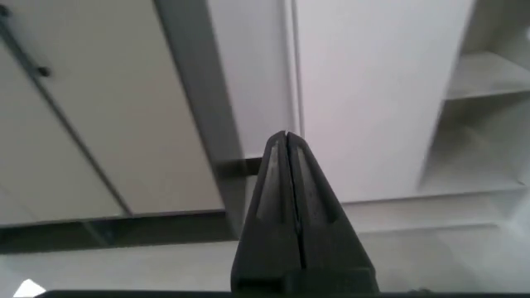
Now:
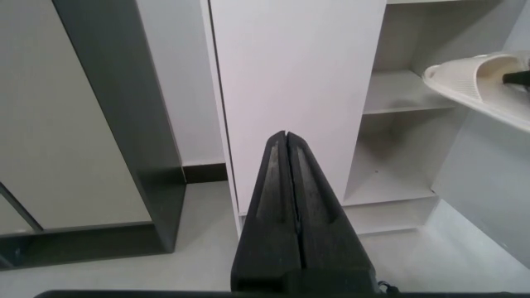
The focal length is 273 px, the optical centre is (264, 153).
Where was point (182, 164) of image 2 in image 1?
[244, 156]
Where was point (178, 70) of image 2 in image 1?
[243, 66]
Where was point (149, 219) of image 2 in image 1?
[222, 207]
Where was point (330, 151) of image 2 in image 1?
[404, 140]
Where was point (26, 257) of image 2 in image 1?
[116, 239]
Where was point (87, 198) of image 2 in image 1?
[169, 186]
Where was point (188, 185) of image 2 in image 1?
[248, 177]
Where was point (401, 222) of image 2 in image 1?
[478, 215]
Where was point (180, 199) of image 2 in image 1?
[243, 189]
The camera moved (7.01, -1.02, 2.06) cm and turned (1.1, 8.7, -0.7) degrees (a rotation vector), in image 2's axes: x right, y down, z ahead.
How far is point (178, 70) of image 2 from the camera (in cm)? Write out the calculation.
Same point in image 1: (243, 66)
Lens distortion: small
Without the rotation = (243, 66) rotated by (-1.1, -8.7, 0.7) degrees = (202, 69)
Parallax in x = 202 − 178 = 24 px
Pixels from centre = 202 − 264 = -62 px
Depth = (focal length × move right − pixels from centre × move ahead) ÷ parallax = (273 × 7.01 − (-62) × 2.06) ÷ 24 = (1913.73 − (-127.72)) ÷ 24 = 2041.45 ÷ 24 = 85.1 cm
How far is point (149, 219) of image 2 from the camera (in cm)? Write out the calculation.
Same point in image 1: (222, 207)
Lens distortion: small
Without the rotation = (222, 207) rotated by (-1.1, -8.7, 0.7) degrees = (177, 214)
Parallax in x = 177 − 149 = 28 px
Pixels from centre = 177 − 264 = -87 px
Depth = (focal length × move right − pixels from centre × move ahead) ÷ parallax = (273 × 7.01 − (-87) × 2.06) ÷ 28 = (1913.73 − (-179.22)) ÷ 28 = 2092.95 ÷ 28 = 74.7 cm
